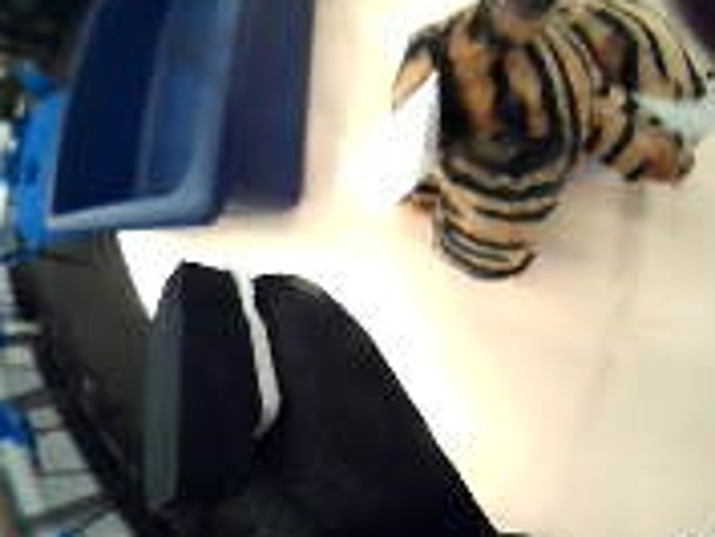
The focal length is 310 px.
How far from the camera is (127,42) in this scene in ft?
0.730

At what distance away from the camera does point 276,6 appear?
14.7 centimetres

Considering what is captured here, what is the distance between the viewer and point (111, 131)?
0.741 feet

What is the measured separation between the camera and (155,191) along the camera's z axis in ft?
0.838

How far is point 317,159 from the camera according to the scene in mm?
196

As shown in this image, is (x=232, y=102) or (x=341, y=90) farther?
(x=341, y=90)

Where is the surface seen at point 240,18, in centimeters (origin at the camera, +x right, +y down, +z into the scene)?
(-4.4, -11.5, 11.0)

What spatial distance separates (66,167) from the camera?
0.191m

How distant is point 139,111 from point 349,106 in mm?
238

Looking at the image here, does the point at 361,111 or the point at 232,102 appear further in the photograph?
the point at 361,111

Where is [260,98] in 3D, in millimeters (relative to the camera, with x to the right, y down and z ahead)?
(-46, -91, 146)

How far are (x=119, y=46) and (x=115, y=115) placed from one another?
85mm

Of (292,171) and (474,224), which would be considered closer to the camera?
(474,224)

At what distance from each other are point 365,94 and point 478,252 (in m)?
0.125

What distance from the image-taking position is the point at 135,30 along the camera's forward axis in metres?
0.227

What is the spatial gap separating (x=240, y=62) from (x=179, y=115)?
0.594ft

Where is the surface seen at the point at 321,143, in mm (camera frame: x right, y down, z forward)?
(-20, -81, 194)

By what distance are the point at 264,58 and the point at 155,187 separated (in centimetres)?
18.9

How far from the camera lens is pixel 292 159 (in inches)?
7.07

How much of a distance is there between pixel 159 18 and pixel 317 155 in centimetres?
30.0

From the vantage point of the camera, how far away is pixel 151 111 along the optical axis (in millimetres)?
259
